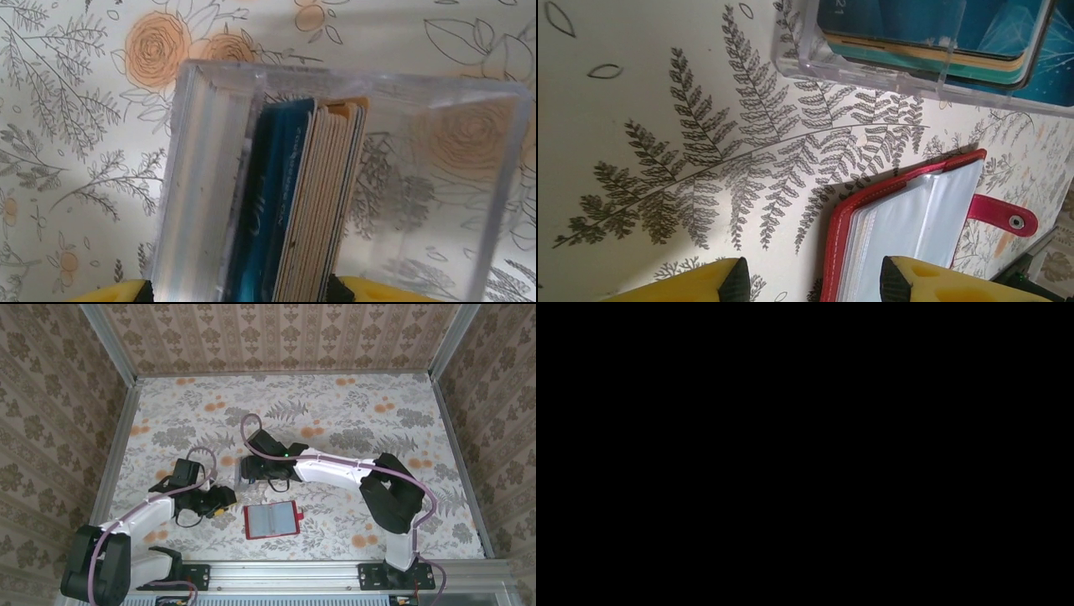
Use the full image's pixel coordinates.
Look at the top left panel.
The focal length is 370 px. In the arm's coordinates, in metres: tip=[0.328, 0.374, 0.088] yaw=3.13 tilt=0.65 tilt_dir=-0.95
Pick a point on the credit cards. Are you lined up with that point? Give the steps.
Credit cards: pixel (295, 230)
Spot straight below the gripper: (257, 282)
Error right in the picture ≈ 0.012 m
Error up in the picture ≈ 0.015 m
Picture right, in the arm's axes = (cos(yaw), sin(yaw)) = (cos(3.13), sin(3.13)) = (-1.000, 0.012)
Picture up, in the arm's axes = (-sin(yaw), cos(yaw)) = (-0.012, -1.000)
Move = error right × picture right + error up × picture up = 0.012 × (-1.000, 0.012) + 0.015 × (-0.012, -1.000) = (-0.012, -0.015) m
Goal = tip + move = (0.328, 0.374) + (-0.012, -0.015) = (0.316, 0.359) m
Length of the move = √((-0.012)² + (-0.015)²) = 0.019 m
Lined up (within 0.02 m)? 0.019 < 0.02, so yes
